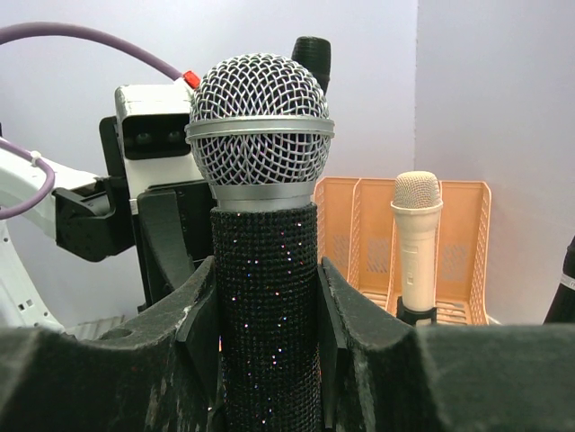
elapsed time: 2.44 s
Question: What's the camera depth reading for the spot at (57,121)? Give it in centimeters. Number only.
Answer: 64.2

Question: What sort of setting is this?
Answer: Indoors, in front of plain pale walls.

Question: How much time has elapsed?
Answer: The elapsed time is 2.44 s.

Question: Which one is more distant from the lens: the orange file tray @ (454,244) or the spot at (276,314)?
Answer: orange file tray @ (454,244)

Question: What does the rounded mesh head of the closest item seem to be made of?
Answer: Silvery metal.

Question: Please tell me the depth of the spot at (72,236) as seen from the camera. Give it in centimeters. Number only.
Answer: 31.9

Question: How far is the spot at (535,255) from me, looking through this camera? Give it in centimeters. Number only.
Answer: 60.9

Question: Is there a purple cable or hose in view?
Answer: Yes, at the upper left.

